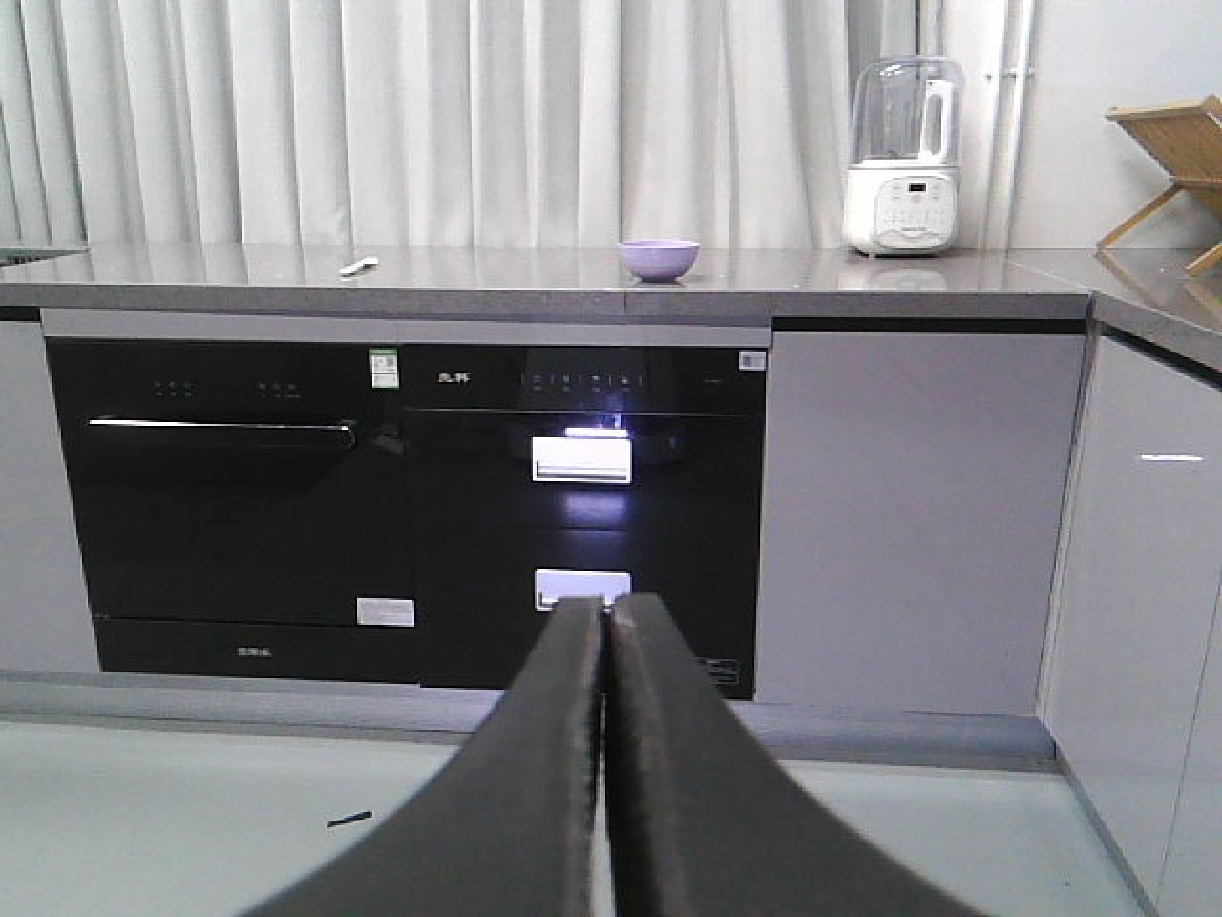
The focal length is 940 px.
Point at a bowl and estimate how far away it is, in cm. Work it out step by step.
Location: (663, 258)
Endpoints: (623, 260), (695, 260)
Size in pixels = 695 - 623 = 72 px
Physical size ≈ 11.5 cm
Depth = focal length * physical size / size in pixels = 940 * 11.5 / 72 = 150.1 cm
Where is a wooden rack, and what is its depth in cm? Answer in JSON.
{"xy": [1188, 142], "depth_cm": 167.1}
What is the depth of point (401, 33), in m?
2.004
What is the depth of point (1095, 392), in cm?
140.7
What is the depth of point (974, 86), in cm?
189.1
